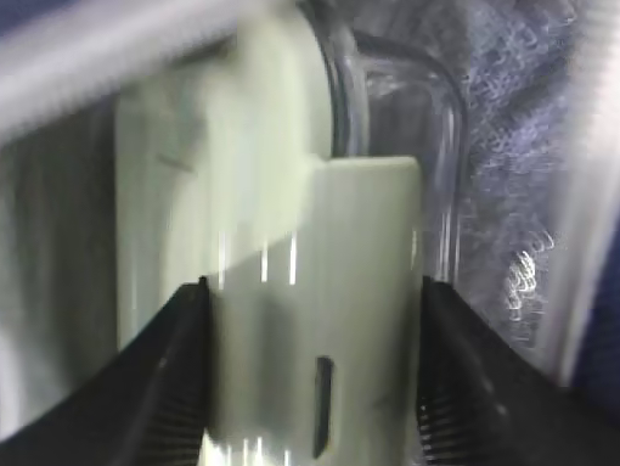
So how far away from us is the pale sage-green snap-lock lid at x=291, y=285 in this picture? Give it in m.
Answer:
~0.09 metres.
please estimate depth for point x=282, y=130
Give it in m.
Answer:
~0.09 metres.
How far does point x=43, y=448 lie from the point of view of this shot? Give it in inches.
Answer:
~3 inches.
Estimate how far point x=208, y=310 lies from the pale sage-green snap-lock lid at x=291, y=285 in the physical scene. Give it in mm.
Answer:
~22 millimetres.
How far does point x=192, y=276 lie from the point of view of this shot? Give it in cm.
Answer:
~12 centimetres.
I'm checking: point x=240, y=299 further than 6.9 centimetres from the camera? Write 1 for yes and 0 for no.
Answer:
1
